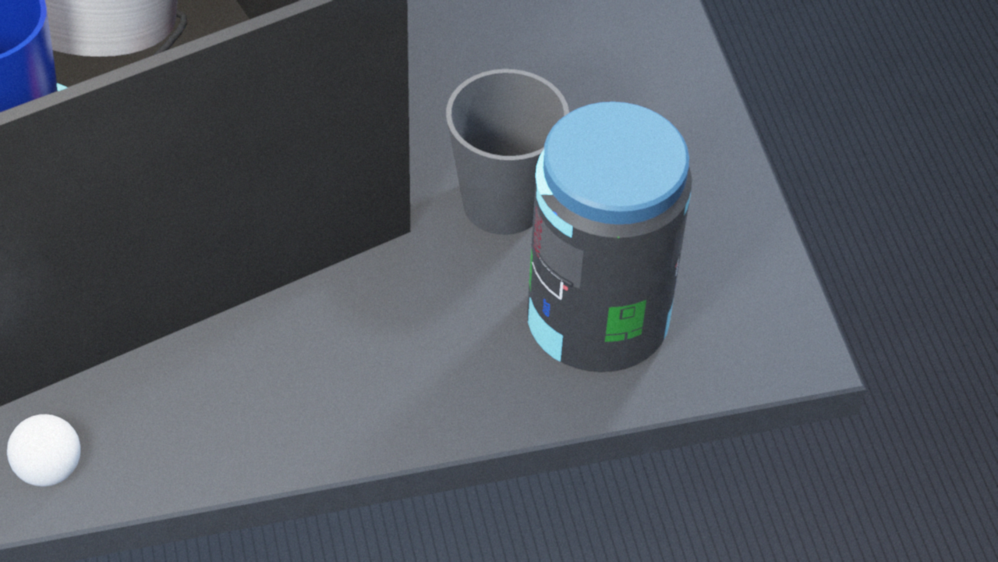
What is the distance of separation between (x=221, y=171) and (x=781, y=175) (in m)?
1.376

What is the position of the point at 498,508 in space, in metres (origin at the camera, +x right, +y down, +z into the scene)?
(0.000, 0.243, 2.048)

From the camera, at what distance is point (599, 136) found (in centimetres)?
105.4

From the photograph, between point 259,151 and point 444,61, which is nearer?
point 259,151

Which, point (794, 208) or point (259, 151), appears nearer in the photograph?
point (259, 151)

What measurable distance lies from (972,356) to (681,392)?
3.734 feet

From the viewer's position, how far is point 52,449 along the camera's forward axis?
105.8 cm

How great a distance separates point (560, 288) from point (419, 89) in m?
0.250

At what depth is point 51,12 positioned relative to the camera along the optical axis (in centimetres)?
112.8

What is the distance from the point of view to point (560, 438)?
3.654 feet

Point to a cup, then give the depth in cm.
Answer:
(501, 129), 120.8 cm

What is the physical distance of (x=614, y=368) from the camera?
1.133 meters

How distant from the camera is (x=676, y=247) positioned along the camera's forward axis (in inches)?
42.32

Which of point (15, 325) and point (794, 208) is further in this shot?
point (794, 208)

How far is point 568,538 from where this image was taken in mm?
2028

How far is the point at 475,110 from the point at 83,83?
29.1 centimetres

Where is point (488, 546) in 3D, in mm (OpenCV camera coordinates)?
(-11, 279, 2019)

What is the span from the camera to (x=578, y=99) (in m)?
1.279
